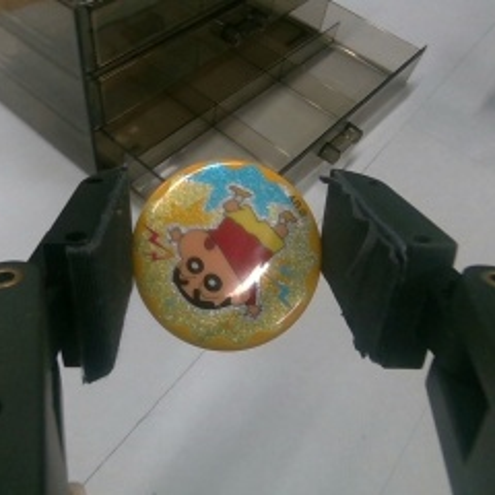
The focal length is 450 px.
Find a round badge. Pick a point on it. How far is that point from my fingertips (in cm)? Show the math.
Where the fingertips would meet: pixel (217, 228), depth ≈ 10.8 cm
Round badge: pixel (225, 234), depth ≈ 9.3 cm
Ahead = object depth - fingertip depth = 9.3 - 10.8 = -1.5 cm
Right of the fingertips ≈ 0.1 cm
Down from the fingertips ≈ 0.2 cm
Total distance = √(ahead² + right² + down²) = √((-1.5)² + 0.1² + 0.2²) = 1.5 cm
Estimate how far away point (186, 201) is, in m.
0.09
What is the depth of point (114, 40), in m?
0.20
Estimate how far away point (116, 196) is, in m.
0.10
